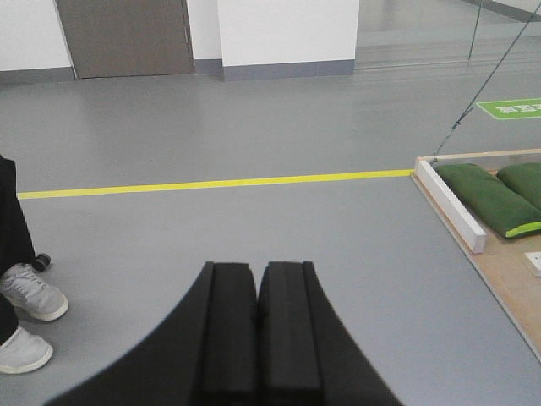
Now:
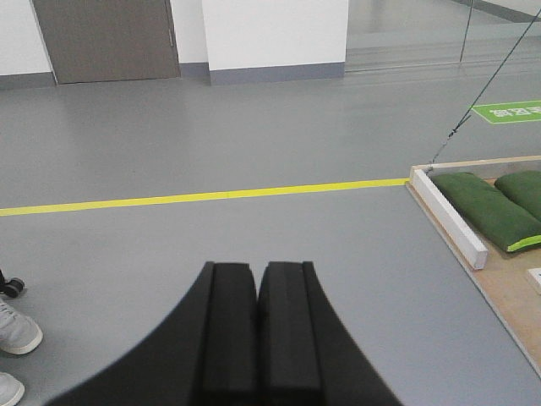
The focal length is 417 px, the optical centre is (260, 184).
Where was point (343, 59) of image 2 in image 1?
[353, 57]
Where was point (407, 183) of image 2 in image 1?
[412, 174]
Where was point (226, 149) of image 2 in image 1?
[239, 140]
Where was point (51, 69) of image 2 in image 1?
[71, 64]
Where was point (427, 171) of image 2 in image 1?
[431, 162]
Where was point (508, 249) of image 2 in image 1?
[506, 234]
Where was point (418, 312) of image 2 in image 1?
[418, 290]
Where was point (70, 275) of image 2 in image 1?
[92, 252]
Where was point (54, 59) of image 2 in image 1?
[74, 55]
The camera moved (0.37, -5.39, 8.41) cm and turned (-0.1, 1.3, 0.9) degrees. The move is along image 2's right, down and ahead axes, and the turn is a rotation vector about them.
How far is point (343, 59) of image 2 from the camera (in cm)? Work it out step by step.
Same point in image 1: (353, 57)
Lens distortion: small
With the camera's turn undone = (353, 57) rotated by (0.1, -1.3, -0.9) degrees = (341, 55)
Parallax in y = 55 − 59 = -4 px, too small to triangulate
Depth by eye ≈ 293.1 cm
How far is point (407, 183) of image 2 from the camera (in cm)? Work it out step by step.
Same point in image 1: (412, 174)
Lens distortion: small
With the camera's turn undone = (412, 174) rotated by (0.1, -1.3, -0.9) degrees = (401, 171)
Parallax in y = 171 − 183 = -12 px
Pixels from centre = 171 − 184 = -13 px
Depth = (focal length × move down − pixels from centre × move ahead) ÷ parallax = (417 × (-5.39) − (-13) × 8.41) ÷ (-12) = (-2247.63 − (-109.33)) ÷ (-12) = -2138.3 ÷ (-12) = 178.2 cm
